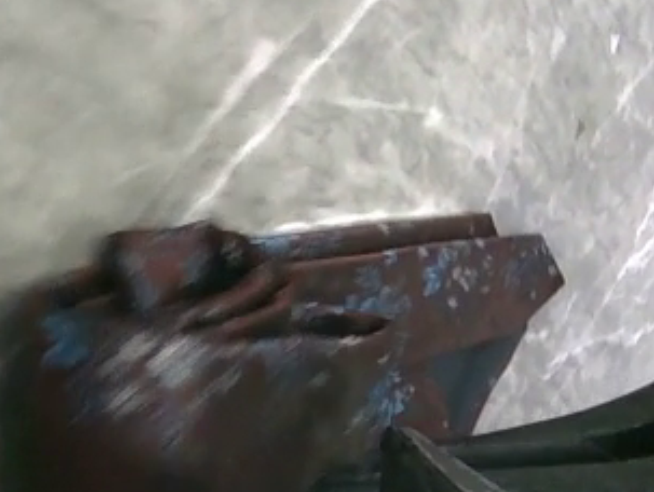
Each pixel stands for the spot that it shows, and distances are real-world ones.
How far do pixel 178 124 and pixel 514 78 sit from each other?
0.14 metres

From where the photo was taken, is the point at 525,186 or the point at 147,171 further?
the point at 525,186

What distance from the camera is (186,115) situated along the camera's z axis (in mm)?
173

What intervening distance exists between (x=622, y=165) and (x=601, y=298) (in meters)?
0.06

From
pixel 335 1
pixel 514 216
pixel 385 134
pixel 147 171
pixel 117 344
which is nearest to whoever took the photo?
pixel 117 344

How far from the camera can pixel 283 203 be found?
0.20 meters

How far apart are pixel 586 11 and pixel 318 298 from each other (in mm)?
167

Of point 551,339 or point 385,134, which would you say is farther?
point 551,339

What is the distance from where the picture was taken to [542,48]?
289 millimetres

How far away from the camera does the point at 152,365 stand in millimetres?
146

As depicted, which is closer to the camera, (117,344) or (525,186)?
(117,344)

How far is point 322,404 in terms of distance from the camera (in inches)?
7.07

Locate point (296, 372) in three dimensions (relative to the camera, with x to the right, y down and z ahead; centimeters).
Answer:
(-0.6, 2.6, 17.4)

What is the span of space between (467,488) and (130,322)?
0.07 metres

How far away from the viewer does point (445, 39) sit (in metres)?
0.24

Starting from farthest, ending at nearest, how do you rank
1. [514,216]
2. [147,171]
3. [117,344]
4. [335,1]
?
[514,216]
[335,1]
[147,171]
[117,344]

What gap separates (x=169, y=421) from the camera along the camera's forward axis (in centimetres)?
14.6

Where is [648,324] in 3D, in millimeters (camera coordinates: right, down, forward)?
(153, 39, 428)

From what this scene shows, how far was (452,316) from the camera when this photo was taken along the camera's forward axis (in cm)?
24.9

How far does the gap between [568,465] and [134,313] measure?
9.8 centimetres

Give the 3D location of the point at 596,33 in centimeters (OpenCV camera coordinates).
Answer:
(9.3, -7.3, 31.9)

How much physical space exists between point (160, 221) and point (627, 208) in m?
0.26

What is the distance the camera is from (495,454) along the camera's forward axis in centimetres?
19.5
